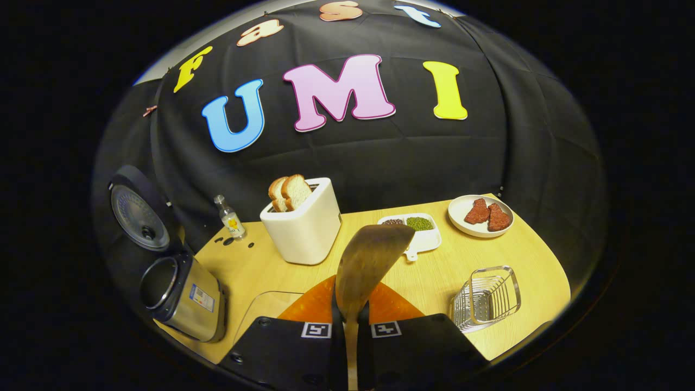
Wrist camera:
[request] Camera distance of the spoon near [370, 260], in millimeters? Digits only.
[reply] 84
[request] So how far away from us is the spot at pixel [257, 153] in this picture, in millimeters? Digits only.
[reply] 566
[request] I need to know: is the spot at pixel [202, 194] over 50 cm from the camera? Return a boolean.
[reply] True
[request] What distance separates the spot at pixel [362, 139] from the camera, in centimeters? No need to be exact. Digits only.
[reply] 56
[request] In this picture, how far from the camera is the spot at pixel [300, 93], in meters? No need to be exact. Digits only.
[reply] 0.47
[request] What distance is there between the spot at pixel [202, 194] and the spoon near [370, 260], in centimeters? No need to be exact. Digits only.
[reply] 90
